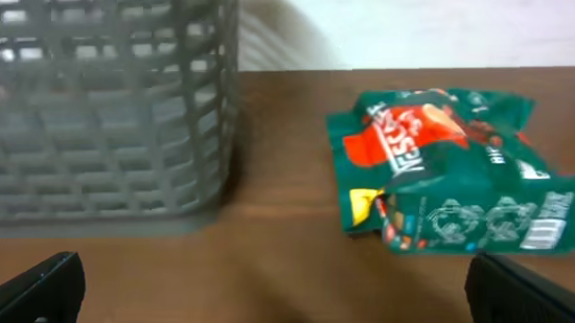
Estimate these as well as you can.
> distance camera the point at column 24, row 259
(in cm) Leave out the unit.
29.3
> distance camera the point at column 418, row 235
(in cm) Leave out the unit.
27.9
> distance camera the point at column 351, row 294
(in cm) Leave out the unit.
26.6
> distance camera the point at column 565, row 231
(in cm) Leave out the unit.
27.6
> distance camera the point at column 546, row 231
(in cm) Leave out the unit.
27.5
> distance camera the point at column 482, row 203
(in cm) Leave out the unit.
26.0
